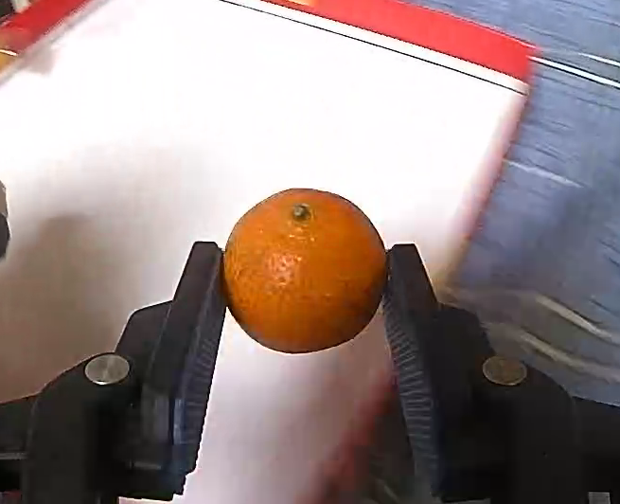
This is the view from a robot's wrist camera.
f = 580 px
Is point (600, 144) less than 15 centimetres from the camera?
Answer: No.
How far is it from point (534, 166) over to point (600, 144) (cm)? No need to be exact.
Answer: Estimated: 4 centimetres.
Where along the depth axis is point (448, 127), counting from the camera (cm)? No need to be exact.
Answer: Looks like 25 centimetres.
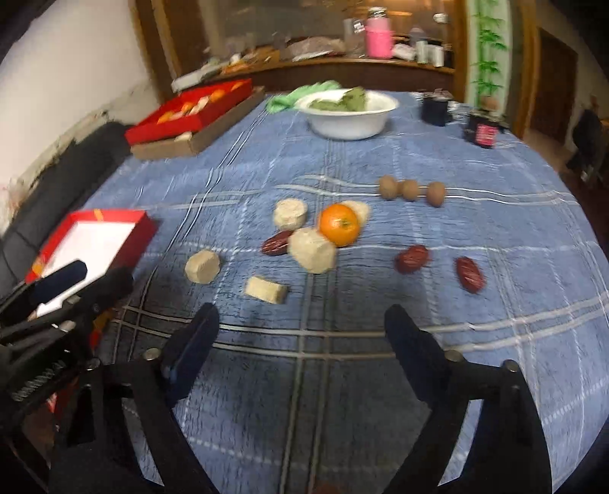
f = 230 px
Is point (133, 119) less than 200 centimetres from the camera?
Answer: Yes.
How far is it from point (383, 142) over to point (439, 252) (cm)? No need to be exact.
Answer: Estimated: 20 centimetres.
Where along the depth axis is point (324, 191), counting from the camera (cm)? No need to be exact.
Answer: Looks like 23 centimetres.
